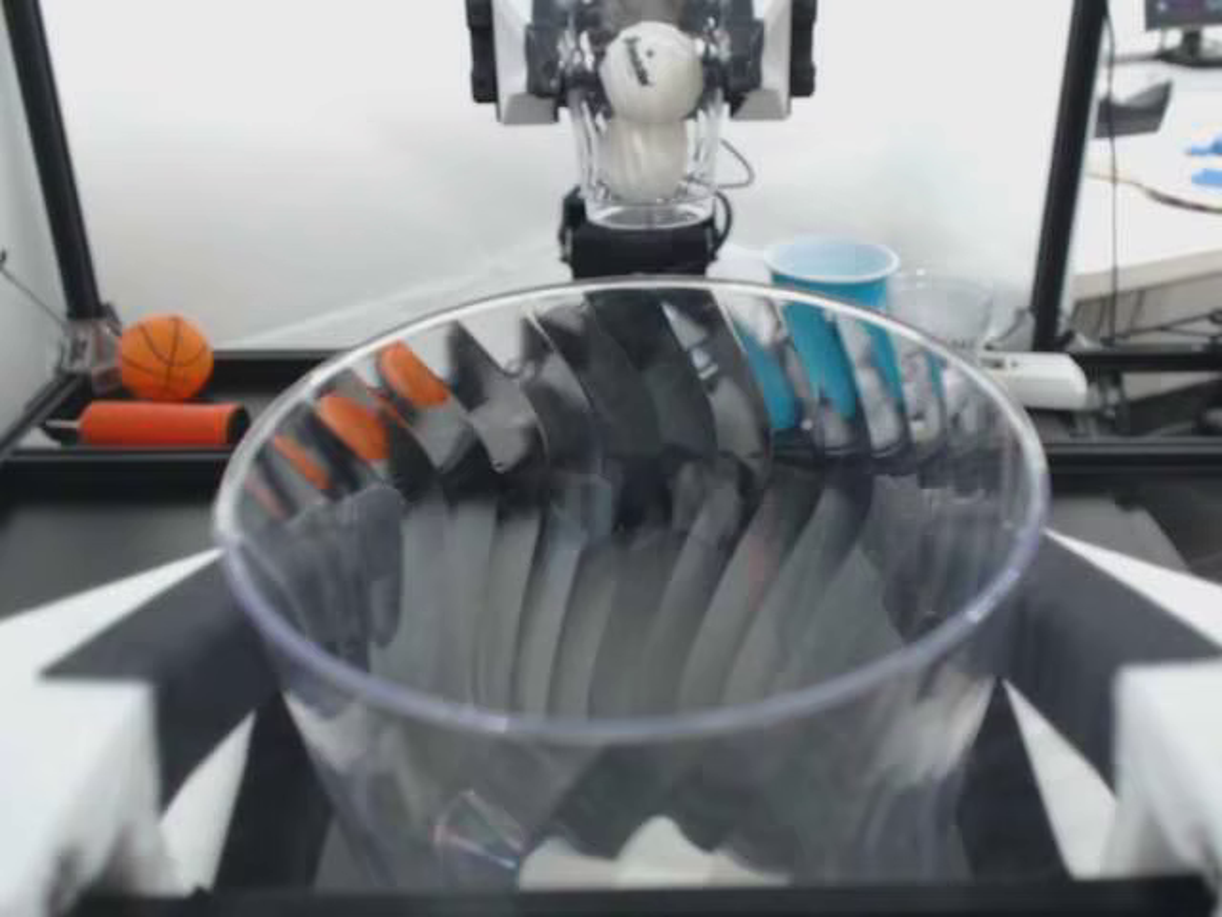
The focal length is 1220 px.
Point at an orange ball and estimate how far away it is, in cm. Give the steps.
Pixel: (163, 356)
Edges: (117, 358), (212, 358)
Size in the image = 212 - 117 = 95 px
Actual size ≈ 6.6 cm
Distance from the camera = focal length × actual size / size in the image = 1220 × 6.6 / 95 = 84.8 cm
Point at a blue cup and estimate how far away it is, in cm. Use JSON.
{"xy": [831, 268], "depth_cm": 85.4}
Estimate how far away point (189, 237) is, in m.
0.96
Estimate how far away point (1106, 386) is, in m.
0.92
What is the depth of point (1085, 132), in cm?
87.2
